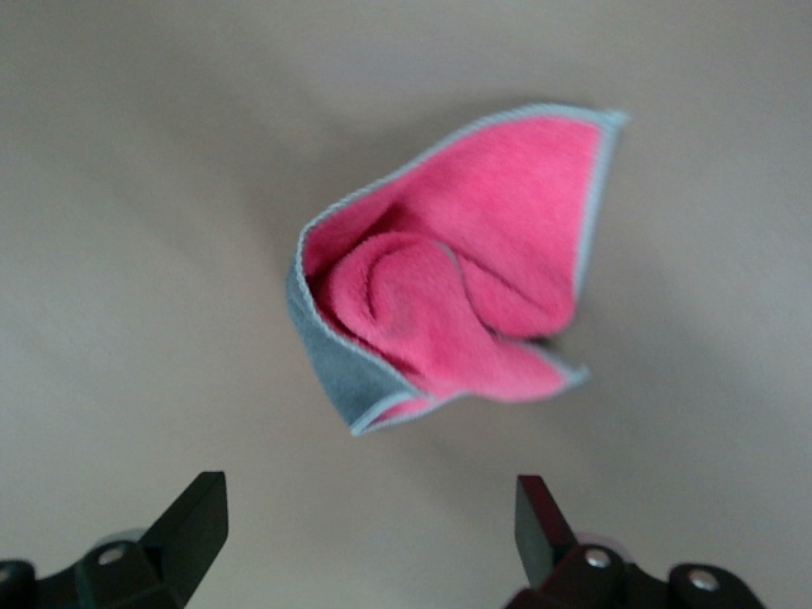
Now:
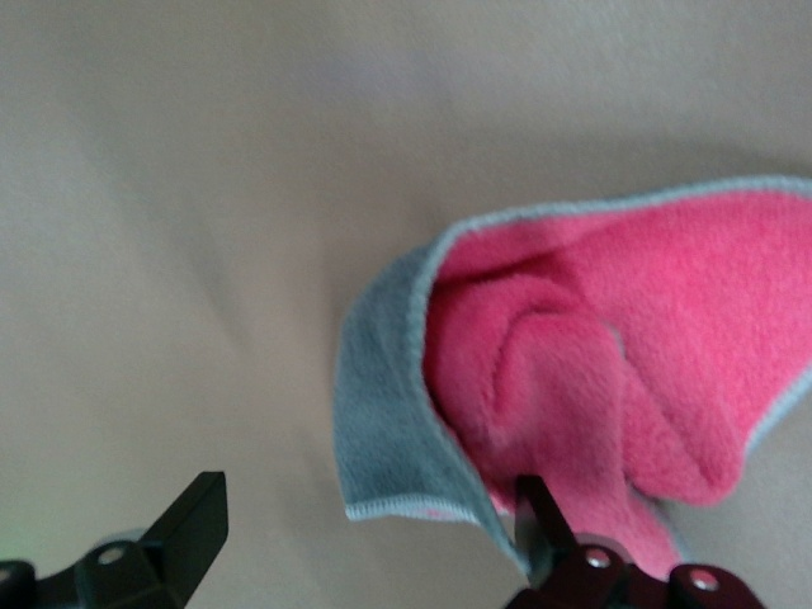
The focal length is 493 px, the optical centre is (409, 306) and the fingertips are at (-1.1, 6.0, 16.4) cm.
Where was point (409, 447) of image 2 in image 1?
[363, 372]
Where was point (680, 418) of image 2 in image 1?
[516, 280]
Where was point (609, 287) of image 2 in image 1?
[442, 218]
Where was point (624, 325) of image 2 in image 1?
[461, 238]
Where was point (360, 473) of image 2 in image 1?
[347, 402]
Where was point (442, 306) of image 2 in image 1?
[332, 273]
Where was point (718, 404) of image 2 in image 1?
[539, 262]
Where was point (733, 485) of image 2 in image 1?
[569, 310]
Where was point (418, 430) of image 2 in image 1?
[347, 352]
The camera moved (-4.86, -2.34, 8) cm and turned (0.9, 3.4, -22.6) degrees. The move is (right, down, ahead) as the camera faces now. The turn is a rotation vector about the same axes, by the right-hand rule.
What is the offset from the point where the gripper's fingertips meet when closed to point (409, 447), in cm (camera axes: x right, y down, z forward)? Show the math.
Same point in image 1: (363, 372)
Lens distortion: small
Corrected for the turn = (363, 372) rotated by (-0.9, -3.4, 22.6) degrees = (310, 352)
Disparity in x = 310 − 409 = -99 px
Pixels from centre = 310 − 409 = -99 px
Depth = (focal length × move right − pixels from centre × move ahead) ÷ disparity = (493 × (-4.86) − (-99) × 8) ÷ (-99) = (-2395.98 − (-792)) ÷ (-99) = -1603.98 ÷ (-99) = 16.2 cm
Right of the camera = (x − centre x) × depth ÷ focal length = (409 − 409) × 16.2 ÷ 493 = 0.0 cm
Down from the camera = (y − centre y) × depth ÷ focal length = (447 − 306) × 16.2 ÷ 493 = 4.6 cm
From the fingertips = (right, down, depth) − fingertips = (0.0, 4.6, 16.2) − (-1.1, 6.0, 16.4) = (1.1, -1.4, -0.2) cm
If I closed now, would that point be between the fingertips? maybe
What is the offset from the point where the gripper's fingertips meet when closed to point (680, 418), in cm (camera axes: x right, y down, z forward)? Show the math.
Same point in image 1: (516, 280)
Lens distortion: small
Corrected for the turn = (516, 280) rotated by (-0.9, -3.4, 22.6) degrees = (487, 325)
Disparity in x = 487 − 680 = -193 px
Pixels from centre = 487 − 409 = 78 px
Depth = (focal length × move right − pixels from centre × move ahead) ÷ disparity = (493 × (-4.86) − 78 × 8) ÷ (-193) = (-2395.98 − 624) ÷ (-193) = -3019.98 ÷ (-193) = 15.6 cm
Right of the camera = (x − centre x) × depth ÷ focal length = (680 − 409) × 15.6 ÷ 493 = 8.6 cm
Down from the camera = (y − centre y) × depth ÷ focal length = (418 − 306) × 15.6 ÷ 493 = 3.5 cm
From the fingertips = (right, down, depth) − fingertips = (8.6, 3.5, 15.6) − (-1.1, 6.0, 16.4) = (9.7, -2.5, -0.8) cm
If I closed now, would that point be between the fingertips? no
